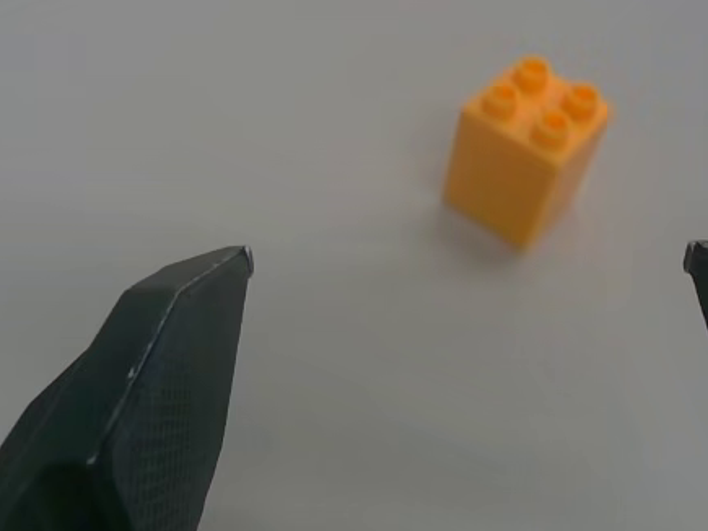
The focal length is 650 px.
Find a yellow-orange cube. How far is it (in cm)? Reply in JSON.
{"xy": [531, 134], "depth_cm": 15.9}
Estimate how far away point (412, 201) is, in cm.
19.2
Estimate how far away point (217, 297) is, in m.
0.085
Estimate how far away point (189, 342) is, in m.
0.073
